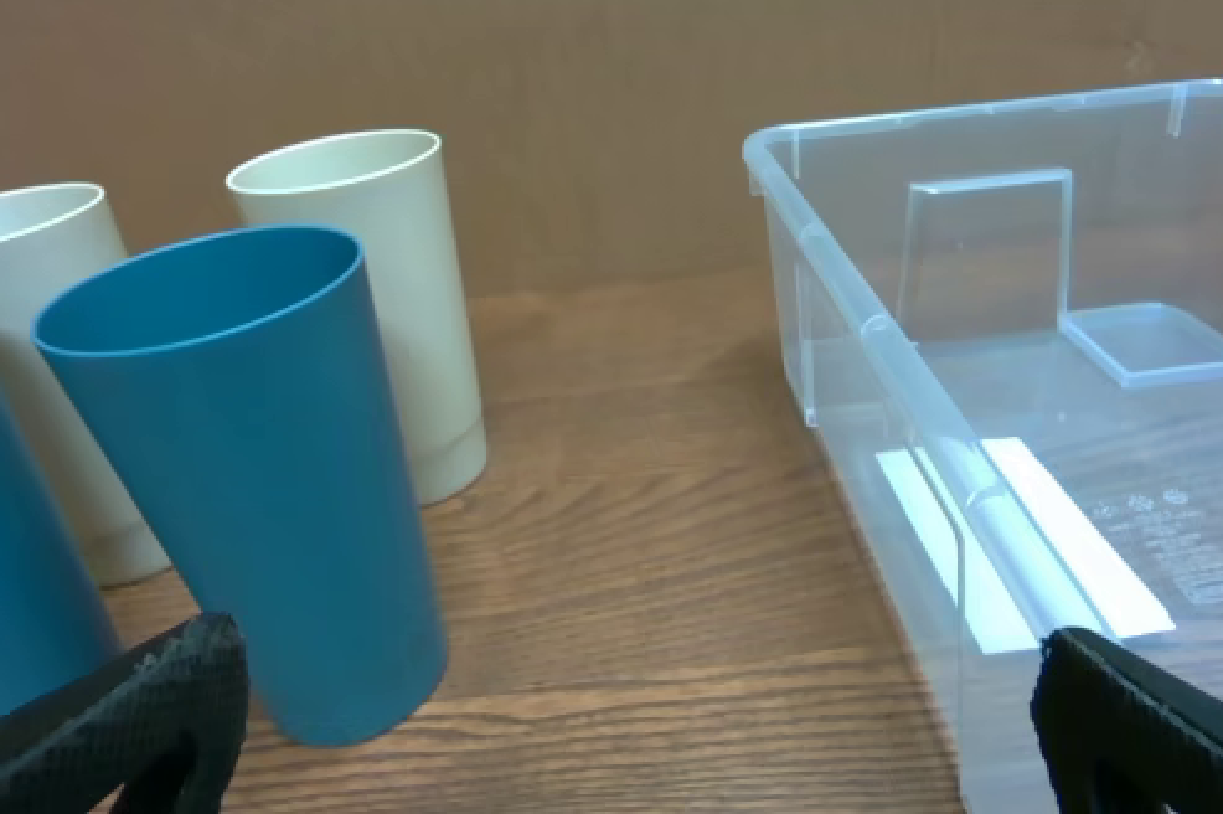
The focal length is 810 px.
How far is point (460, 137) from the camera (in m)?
0.561
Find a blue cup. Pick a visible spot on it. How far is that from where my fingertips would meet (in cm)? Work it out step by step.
Where the fingertips would meet: at (641, 655), depth ≈ 9.5 cm
Blue cup: at (207, 343), depth ≈ 19.9 cm
Forward = object depth - fingertip depth = 19.9 - 9.5 = 10.4 cm
Right of the fingertips ≈ -10.9 cm
Down from the fingertips ≈ -4.0 cm
Straight-line distance = √(forward² + right² + down²) = √(10.4² + (-10.9)² + (-4.0)²) = 15.6 cm
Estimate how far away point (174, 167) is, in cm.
55.7
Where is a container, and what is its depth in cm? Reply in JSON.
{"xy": [1105, 279], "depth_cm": 46.8}
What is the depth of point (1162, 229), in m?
0.452
